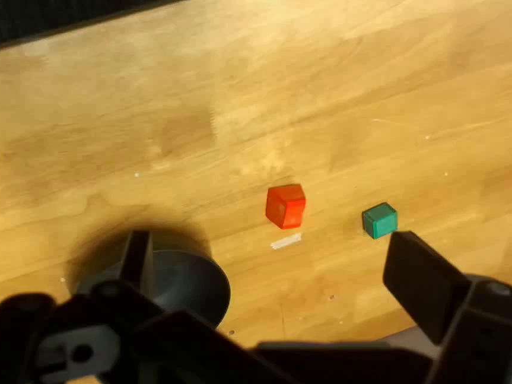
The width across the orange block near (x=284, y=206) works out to 43 millimetres.
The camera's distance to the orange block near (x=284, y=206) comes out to 482 millimetres.
